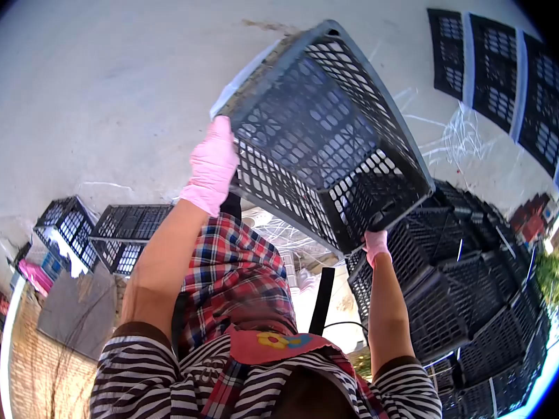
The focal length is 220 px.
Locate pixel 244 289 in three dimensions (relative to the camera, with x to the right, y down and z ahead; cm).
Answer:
(-7.0, 16.3, 41.5)

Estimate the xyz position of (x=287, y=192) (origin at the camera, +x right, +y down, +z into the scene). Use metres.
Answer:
(0.020, -0.045, 0.565)

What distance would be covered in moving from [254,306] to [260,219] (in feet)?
2.658

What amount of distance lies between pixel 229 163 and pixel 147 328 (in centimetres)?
25.3

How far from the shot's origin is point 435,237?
29.99 inches

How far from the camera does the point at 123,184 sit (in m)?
0.955

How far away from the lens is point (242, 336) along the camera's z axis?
229mm

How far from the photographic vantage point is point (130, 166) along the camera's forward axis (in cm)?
89.9

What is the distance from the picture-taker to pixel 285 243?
56.55 inches

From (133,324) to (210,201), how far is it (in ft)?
0.653

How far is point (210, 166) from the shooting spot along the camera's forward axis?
0.303 meters

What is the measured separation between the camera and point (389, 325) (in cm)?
29.5

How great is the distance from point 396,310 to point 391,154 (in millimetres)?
480

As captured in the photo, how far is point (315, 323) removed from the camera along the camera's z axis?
1.322 feet

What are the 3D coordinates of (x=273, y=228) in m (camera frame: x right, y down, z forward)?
(-0.038, 0.119, 1.312)

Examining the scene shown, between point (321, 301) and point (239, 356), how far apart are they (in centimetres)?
28.4

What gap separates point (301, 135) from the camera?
2.049ft
